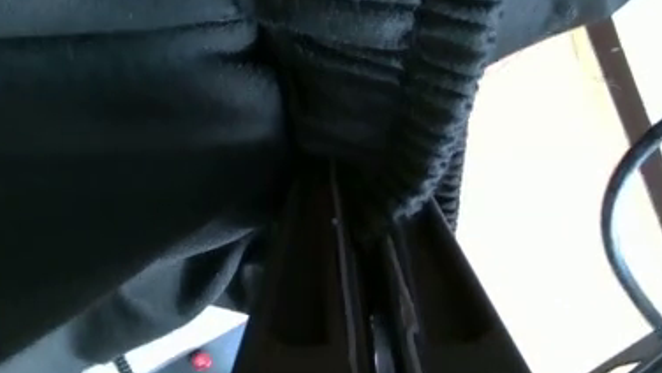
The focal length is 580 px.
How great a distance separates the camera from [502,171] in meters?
1.442

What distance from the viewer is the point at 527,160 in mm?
1471

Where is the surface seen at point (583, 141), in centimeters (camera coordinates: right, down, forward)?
(67.0, -11.9, 154.2)

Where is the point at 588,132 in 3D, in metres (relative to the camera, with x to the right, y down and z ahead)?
(0.687, -0.143, 1.550)

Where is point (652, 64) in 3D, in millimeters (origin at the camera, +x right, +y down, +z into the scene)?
(827, -316, 1499)

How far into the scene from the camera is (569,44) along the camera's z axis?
5.121ft

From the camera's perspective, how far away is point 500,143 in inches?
57.09

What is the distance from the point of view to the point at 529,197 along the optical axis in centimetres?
146.0

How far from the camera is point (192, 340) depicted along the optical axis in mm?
895

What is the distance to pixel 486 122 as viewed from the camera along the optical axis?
1438 mm

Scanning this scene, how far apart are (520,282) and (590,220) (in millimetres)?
271

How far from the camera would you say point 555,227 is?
1478 mm

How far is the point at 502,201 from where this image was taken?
1.432 metres
